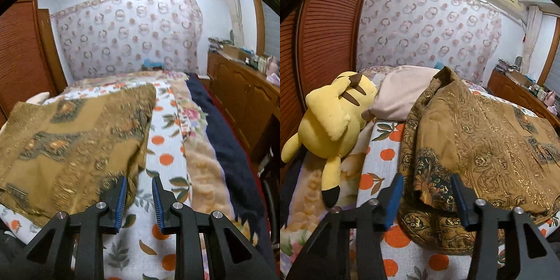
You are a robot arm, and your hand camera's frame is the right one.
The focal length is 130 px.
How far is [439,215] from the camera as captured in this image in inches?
4.29

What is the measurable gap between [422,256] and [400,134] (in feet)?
0.52

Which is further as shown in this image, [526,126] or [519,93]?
[519,93]

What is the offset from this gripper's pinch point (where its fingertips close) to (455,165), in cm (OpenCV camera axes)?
(3.3, -1.1, 1.5)

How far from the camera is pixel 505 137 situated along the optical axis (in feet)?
0.73

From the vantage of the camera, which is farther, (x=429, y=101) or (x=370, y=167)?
(x=429, y=101)

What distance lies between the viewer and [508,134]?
239 millimetres

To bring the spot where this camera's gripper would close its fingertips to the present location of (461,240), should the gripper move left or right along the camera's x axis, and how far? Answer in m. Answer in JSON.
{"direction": "right", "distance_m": 0.030}

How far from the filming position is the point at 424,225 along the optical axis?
0.10 m

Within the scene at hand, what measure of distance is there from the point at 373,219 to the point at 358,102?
461 mm

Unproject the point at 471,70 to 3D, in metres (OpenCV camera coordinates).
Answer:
(0.824, -1.153, 1.868)

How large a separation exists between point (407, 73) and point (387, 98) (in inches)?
4.69

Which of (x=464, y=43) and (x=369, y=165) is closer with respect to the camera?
(x=369, y=165)

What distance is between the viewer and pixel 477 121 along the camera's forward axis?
22.2cm

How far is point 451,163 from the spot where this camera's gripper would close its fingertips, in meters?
0.03

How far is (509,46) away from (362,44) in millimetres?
2421

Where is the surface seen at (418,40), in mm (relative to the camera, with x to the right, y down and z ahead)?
(-43, -1457, 1538)

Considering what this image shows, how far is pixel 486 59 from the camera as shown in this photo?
170.7 cm

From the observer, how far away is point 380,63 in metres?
1.74

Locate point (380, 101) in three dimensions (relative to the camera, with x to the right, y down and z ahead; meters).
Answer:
(-0.065, -0.063, 0.204)

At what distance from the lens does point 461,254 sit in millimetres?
86

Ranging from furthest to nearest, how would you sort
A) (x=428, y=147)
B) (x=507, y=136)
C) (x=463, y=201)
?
(x=507, y=136), (x=428, y=147), (x=463, y=201)

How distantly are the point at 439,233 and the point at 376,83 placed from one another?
3.148 ft

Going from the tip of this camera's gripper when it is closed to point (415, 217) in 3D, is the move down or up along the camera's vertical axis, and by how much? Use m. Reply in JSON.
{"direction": "down", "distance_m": 0.031}

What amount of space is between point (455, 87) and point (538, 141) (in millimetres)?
276

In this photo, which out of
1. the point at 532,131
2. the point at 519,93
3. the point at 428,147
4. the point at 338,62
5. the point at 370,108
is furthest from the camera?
the point at 519,93

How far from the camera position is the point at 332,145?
0.32 m
